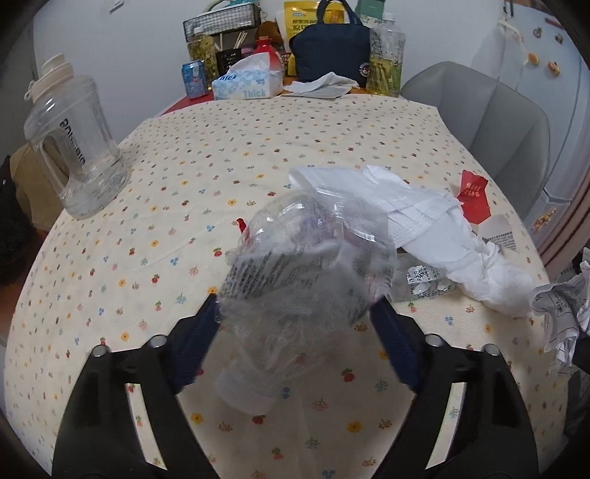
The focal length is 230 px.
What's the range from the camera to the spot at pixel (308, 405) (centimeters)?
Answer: 9.8 centimeters
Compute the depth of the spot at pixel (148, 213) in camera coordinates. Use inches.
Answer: 7.9 inches
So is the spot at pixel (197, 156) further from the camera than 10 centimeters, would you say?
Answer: Yes
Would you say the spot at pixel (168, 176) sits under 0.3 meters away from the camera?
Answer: Yes
